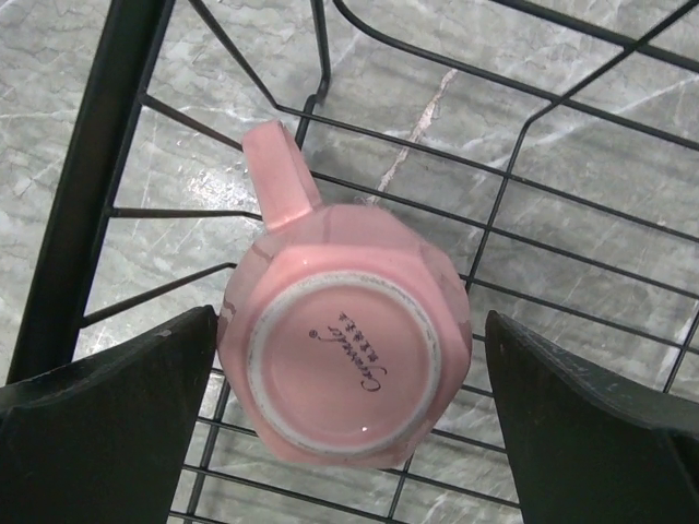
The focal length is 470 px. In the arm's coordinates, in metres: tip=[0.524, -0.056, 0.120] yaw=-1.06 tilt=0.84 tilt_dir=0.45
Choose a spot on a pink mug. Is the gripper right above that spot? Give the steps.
Pink mug: pixel (345, 343)
Spot straight below the gripper: (349, 320)
Gap right in the image: about -0.001 m
Gap up in the image: about 0.000 m
Image right, in the arm's axes = (cos(yaw), sin(yaw)) = (cos(-1.06), sin(-1.06)) = (0.489, -0.872)
Image up, in the arm's axes = (-sin(yaw), cos(yaw)) = (0.872, 0.489)
Move = gap right * image right + gap up * image up = -0.001 * (0.489, -0.872) + 0.000 * (0.872, 0.489) = (0.000, 0.001) m
New position = tip + move = (0.524, -0.056) + (0.000, 0.001) = (0.524, -0.055) m
Distance to move = sqrt(0.000^2 + 0.001^2) = 0.001 m
Lined up (within 0.02 m)? 0.001 < 0.02, so yes
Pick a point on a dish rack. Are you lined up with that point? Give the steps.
Dish rack: pixel (117, 97)
Spot straight below the gripper: (349, 320)
Gap right in the image: about -0.053 m
Gap up in the image: about 0.056 m
Image right, in the arm's axes = (cos(yaw), sin(yaw)) = (cos(-1.06), sin(-1.06)) = (0.489, -0.872)
Image up, in the arm's axes = (-sin(yaw), cos(yaw)) = (0.872, 0.489)
Move = gap right * image right + gap up * image up = -0.053 * (0.489, -0.872) + 0.056 * (0.872, 0.489) = (0.023, 0.074) m
New position = tip + move = (0.524, -0.056) + (0.023, 0.074) = (0.547, 0.018) m
Distance to move = sqrt(0.023^2 + 0.074^2) = 0.077 m
Lined up (within 0.02 m)? 0.077 >= 0.02, so no
